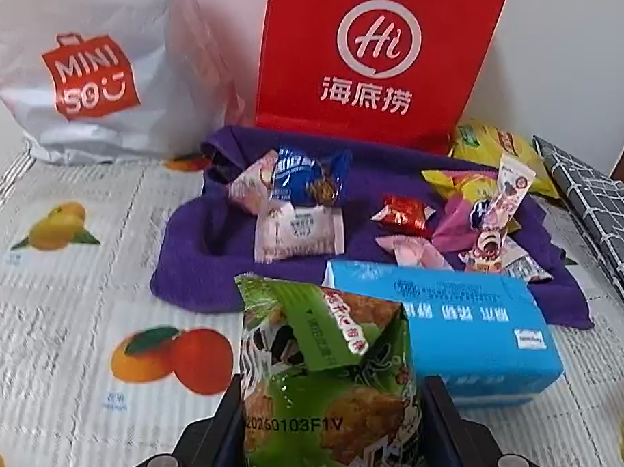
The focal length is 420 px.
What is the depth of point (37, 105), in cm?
32.0
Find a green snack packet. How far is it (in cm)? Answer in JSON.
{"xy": [326, 405], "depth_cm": 8.5}
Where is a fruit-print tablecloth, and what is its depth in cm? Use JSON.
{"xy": [55, 372], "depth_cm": 22.9}
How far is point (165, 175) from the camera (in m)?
0.395
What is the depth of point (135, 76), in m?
0.325
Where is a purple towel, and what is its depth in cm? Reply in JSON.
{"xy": [207, 256], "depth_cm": 28.0}
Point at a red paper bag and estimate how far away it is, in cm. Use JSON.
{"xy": [376, 30], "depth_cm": 36.2}
